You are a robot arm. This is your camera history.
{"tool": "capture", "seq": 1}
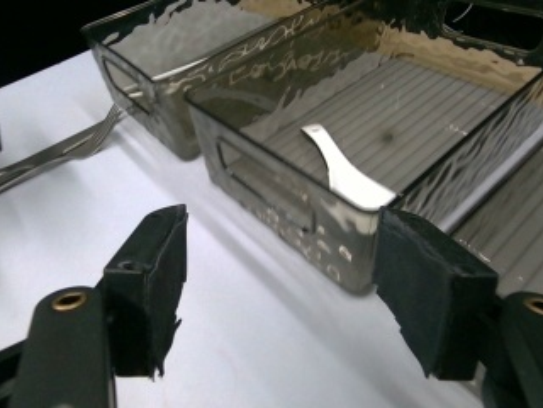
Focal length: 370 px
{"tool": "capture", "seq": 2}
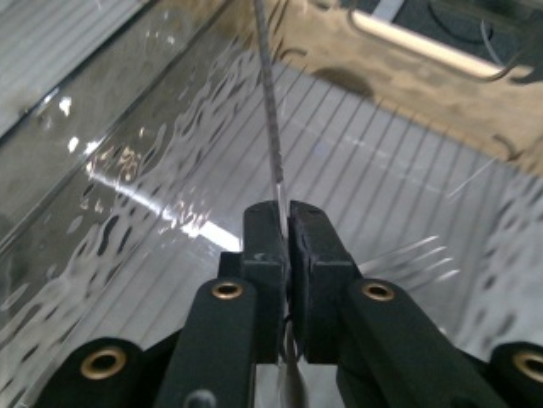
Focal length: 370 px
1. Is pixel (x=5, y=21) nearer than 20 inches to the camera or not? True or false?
true
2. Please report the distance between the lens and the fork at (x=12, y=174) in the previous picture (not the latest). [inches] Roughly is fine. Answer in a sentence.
It's roughly 13 inches from the lens.
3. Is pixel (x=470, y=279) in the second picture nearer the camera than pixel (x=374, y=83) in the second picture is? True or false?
true
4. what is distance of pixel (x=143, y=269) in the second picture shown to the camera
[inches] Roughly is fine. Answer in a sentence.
It's roughly 7 inches from the lens.
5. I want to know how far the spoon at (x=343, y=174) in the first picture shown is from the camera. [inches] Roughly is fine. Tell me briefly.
11 inches or so.
